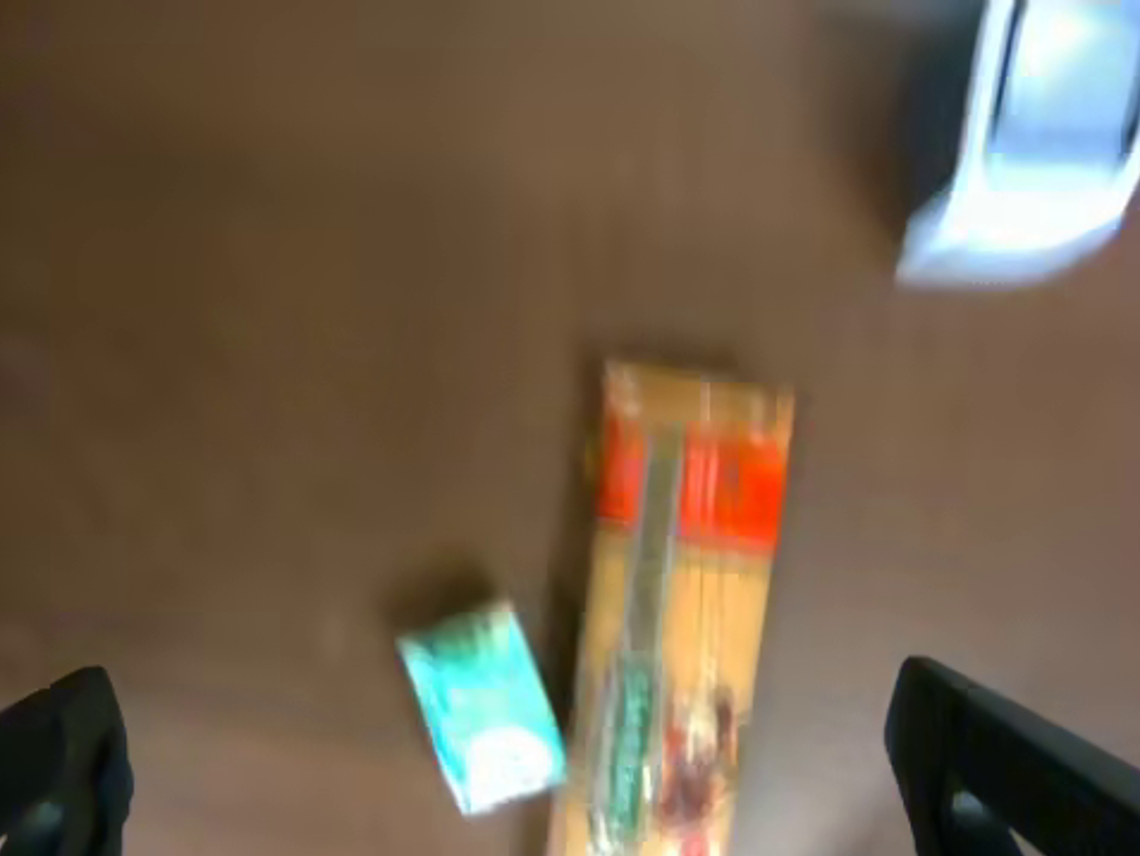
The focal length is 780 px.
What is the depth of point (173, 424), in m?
0.352
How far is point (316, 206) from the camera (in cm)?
36.4
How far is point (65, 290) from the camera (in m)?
0.350
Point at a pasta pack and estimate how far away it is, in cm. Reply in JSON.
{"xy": [682, 610], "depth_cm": 33.3}
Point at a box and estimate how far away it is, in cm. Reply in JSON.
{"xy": [486, 701], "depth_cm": 32.8}
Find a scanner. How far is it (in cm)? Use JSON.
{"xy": [1047, 120], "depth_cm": 33.1}
